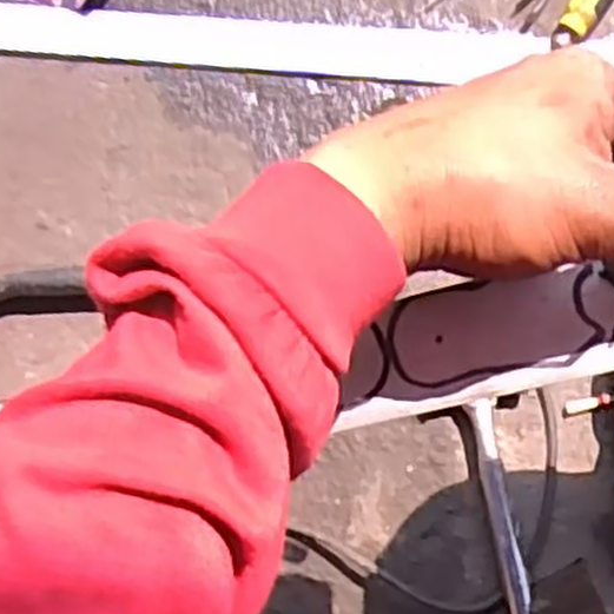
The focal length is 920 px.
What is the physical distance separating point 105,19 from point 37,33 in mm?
53

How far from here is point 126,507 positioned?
22.0 cm

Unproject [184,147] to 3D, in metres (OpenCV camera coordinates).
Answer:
(-0.095, -0.124, 0.732)

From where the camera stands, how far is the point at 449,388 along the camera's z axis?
31.1 cm

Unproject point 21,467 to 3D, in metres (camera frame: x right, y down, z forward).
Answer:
(-0.066, 0.037, 0.219)

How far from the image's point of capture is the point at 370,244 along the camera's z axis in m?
0.240

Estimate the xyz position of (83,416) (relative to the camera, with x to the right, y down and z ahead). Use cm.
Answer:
(-5.4, 2.7, 22.6)

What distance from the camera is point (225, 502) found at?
227mm

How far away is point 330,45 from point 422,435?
31.2 cm

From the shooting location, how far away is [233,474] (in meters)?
0.229

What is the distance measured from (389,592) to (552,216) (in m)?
0.503

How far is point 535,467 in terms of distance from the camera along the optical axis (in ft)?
2.248

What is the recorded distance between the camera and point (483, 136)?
0.245m

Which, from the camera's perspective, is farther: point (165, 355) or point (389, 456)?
point (389, 456)

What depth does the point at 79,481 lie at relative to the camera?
0.716 ft

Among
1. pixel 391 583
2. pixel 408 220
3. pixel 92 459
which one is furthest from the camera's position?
pixel 391 583

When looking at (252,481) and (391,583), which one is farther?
(391,583)

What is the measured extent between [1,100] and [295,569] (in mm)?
428

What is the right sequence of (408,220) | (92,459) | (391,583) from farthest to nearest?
(391,583) > (408,220) > (92,459)

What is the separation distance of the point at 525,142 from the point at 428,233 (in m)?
0.036

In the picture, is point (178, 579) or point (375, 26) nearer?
point (178, 579)

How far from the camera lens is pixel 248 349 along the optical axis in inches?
8.76

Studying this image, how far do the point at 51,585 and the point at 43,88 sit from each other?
1.950 feet
